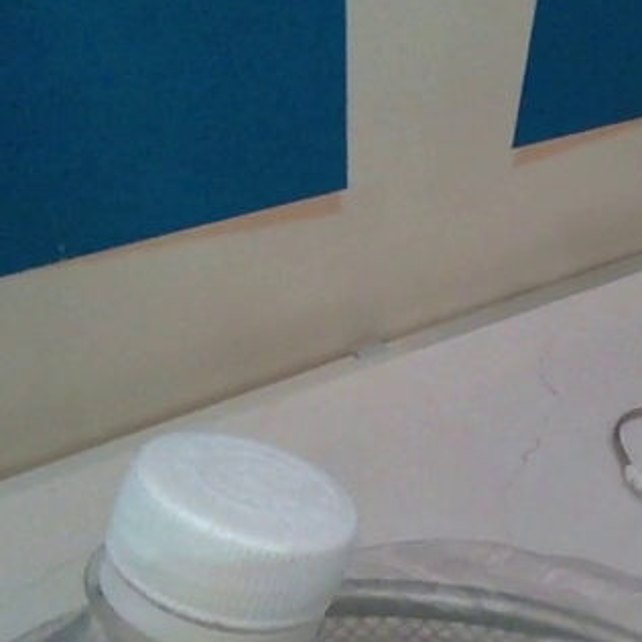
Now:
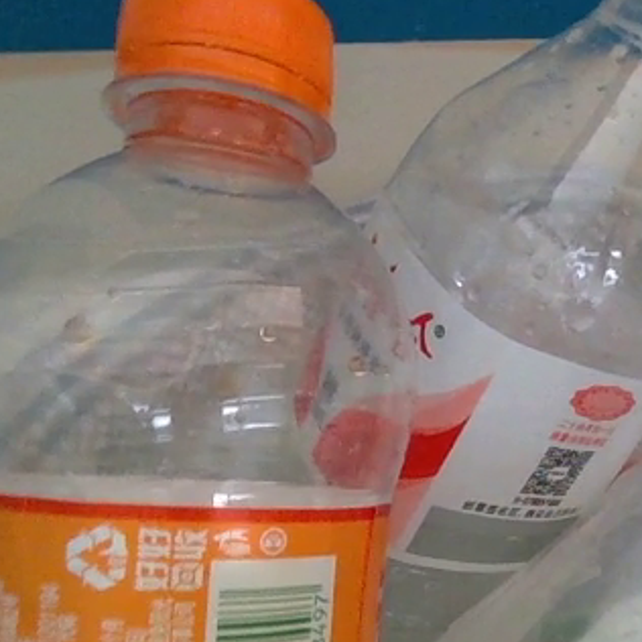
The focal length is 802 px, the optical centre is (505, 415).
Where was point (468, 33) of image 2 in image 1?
[126, 238]
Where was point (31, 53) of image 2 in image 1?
out of view
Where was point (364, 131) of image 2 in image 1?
[46, 355]
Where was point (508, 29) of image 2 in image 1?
[172, 223]
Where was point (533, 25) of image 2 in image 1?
[199, 212]
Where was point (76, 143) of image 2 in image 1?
out of view
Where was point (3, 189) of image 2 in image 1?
out of view
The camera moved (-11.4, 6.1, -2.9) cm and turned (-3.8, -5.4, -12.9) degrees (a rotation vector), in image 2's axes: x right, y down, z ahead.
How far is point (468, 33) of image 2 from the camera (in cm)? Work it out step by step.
Same point in image 1: (126, 238)
Lens distortion: small
Without the rotation = (126, 238) rotated by (3.8, 5.4, 12.9) degrees = (261, 118)
Parallax in x = 261 − 468 = -207 px
Pixels from centre = 261 − 505 = -244 px
Depth = (focal length × move right − pixels from centre × move ahead) ÷ parallax = (802 × (-11.4) − (-244) × (-2.9)) ÷ (-207) = (-9142.8 − 707.6) ÷ (-207) = -9850.4 ÷ (-207) = 47.6 cm
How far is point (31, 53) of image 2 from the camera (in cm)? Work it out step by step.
Same point in image 1: out of view, so can't triangulate
Depth ≈ 39.5 cm
